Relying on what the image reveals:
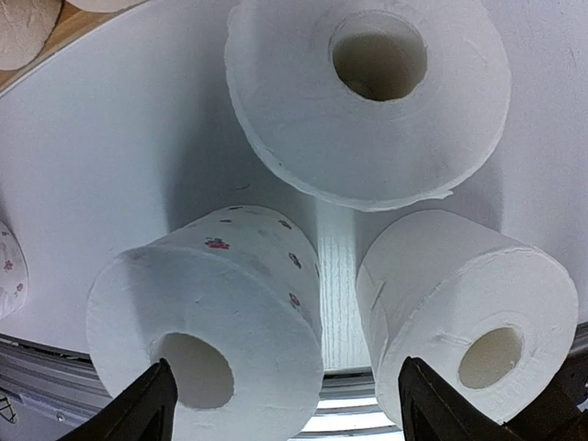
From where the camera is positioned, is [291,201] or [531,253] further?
[291,201]

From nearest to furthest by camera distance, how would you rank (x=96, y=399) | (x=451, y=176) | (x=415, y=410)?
(x=415, y=410) → (x=451, y=176) → (x=96, y=399)

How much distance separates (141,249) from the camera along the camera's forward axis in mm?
108

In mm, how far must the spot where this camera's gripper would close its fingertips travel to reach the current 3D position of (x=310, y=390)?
24

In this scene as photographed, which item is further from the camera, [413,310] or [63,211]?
[63,211]

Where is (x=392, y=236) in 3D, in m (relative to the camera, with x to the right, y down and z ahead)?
(0.067, 0.010, 0.194)

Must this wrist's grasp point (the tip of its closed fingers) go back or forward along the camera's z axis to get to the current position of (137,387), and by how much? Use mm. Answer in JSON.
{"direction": "back", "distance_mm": 20}

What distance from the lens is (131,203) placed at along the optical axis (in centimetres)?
22.4

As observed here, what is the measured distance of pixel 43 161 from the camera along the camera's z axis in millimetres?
227

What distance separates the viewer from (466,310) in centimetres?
11.2

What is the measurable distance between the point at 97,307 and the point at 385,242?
0.544ft

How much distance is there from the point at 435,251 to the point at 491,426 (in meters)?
0.093

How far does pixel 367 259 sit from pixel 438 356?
0.317 ft

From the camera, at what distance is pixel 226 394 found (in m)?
0.118

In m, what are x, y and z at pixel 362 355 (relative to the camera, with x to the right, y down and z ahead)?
(0.059, 0.105, 0.229)

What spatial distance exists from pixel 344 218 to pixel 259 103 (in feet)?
0.401

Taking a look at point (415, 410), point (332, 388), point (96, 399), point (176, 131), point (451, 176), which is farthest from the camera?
point (96, 399)

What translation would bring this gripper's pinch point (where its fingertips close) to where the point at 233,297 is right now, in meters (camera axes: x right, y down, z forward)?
(-0.018, -0.026, 0.012)

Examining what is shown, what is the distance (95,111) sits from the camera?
214mm

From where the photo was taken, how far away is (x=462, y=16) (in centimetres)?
9.2

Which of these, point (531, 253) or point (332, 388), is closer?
point (531, 253)

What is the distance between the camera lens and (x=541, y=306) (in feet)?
0.355

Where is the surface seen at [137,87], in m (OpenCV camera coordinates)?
(-0.114, -0.101, 0.207)

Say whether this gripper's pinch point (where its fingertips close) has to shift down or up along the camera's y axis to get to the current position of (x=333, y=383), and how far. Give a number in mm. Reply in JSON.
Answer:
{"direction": "down", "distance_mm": 80}

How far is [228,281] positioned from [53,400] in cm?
37.2

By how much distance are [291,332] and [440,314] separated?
61 millimetres

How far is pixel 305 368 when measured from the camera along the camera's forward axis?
10.9 cm
